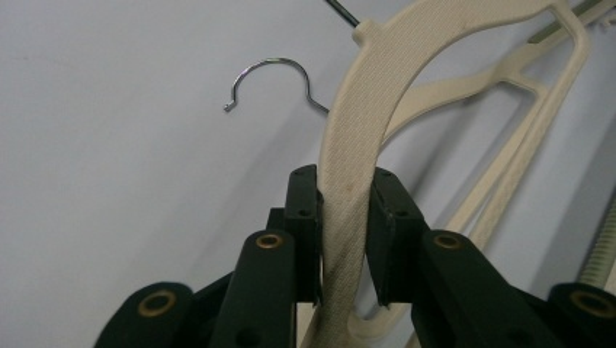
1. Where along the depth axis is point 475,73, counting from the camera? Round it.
I'd estimate 7 inches.
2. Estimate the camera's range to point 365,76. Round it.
About 3 inches.
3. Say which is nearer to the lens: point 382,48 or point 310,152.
Going with point 382,48.
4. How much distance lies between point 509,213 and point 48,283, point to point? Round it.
9 inches or so.
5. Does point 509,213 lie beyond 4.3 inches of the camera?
yes
